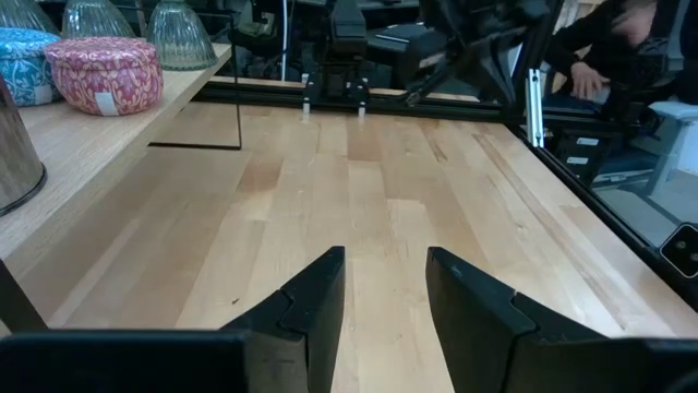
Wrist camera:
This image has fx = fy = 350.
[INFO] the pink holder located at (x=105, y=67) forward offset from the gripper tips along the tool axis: 13.6 centimetres
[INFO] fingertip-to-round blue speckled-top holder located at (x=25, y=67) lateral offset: Left 21.9 centimetres
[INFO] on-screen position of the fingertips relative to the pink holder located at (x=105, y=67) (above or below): Below
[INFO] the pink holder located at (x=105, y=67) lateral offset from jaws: Left 16.5 centimetres
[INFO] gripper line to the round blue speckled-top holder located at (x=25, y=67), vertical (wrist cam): Up 5.9 centimetres
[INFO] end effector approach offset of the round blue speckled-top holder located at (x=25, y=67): 14.1 centimetres
